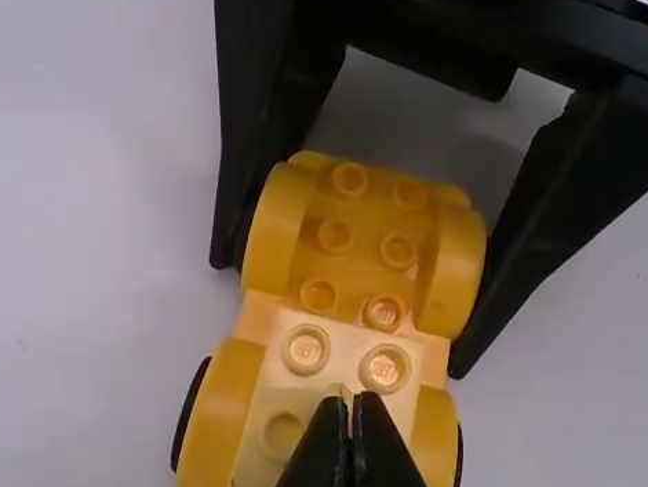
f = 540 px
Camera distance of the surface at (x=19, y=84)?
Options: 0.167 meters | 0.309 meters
0.167 meters
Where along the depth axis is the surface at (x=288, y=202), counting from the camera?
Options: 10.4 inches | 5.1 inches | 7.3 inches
5.1 inches
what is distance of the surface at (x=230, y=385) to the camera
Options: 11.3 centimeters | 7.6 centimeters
11.3 centimeters
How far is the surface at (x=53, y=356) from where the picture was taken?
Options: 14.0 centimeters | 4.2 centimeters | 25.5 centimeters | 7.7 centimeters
14.0 centimeters
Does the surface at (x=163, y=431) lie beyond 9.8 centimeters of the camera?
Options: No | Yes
Yes
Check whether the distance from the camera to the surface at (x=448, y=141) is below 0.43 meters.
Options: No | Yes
Yes
